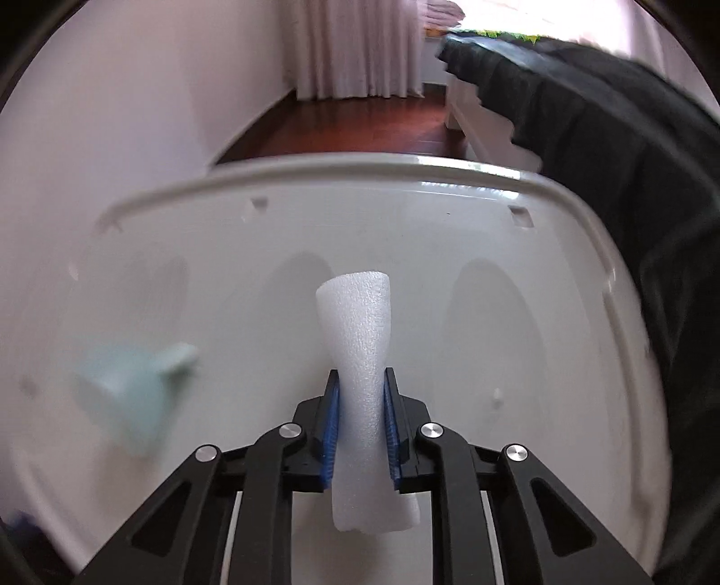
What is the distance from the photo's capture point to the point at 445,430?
77 millimetres

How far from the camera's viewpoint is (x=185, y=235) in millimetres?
212

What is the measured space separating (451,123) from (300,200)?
123.5cm

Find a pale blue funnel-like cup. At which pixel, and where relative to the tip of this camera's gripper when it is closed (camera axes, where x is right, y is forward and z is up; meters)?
(131, 383), offset (-0.165, 0.011, -0.014)

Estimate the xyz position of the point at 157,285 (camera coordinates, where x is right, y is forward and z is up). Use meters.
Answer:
(-0.171, 0.183, 0.022)

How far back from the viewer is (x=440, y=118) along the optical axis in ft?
3.95

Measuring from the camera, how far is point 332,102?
55.41 inches

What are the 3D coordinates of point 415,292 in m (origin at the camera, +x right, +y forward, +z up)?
(0.032, 0.165, 0.011)

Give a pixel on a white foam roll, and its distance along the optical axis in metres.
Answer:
(357, 341), 0.119 metres

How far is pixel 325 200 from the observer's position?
0.22 m

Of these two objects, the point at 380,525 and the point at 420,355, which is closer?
the point at 380,525

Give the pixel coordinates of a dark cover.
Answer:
[607,157]

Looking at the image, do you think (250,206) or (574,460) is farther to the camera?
(250,206)

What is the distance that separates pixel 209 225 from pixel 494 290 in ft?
0.78

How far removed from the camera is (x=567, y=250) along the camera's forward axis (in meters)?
0.18

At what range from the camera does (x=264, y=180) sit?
24.1cm

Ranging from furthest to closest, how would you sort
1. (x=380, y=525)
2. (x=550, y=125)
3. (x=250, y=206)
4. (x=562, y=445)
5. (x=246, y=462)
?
(x=550, y=125), (x=250, y=206), (x=562, y=445), (x=380, y=525), (x=246, y=462)

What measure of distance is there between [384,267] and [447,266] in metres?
0.04

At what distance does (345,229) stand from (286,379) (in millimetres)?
115

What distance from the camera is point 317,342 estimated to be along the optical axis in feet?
0.50

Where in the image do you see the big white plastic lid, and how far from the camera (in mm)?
(450,234), 189 mm
